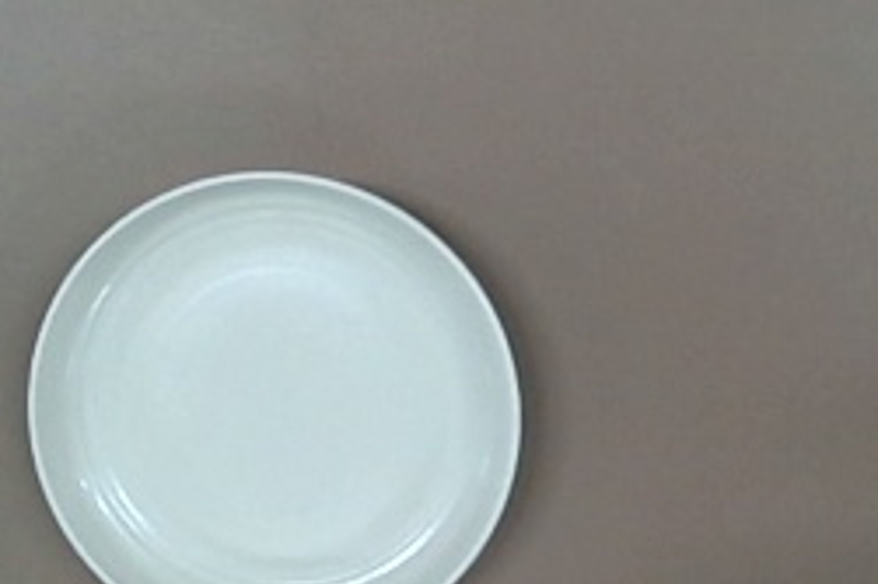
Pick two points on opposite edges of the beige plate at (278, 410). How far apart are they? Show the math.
Physical size ≈ 20.1 cm
Edges: (29, 414), (522, 414)
Size in the image = 522 - 29 = 493 px
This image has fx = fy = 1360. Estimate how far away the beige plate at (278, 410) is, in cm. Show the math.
Distance = focal length × physical size / size in the image = 1360 × 20.1 / 493 = 55.4 cm
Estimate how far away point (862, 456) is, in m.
0.563
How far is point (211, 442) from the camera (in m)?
0.565
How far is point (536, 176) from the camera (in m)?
0.549
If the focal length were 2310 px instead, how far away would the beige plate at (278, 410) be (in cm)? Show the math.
Distance = focal length × physical size / size in the image = 2310 × 20.1 / 493 = 94.2 cm
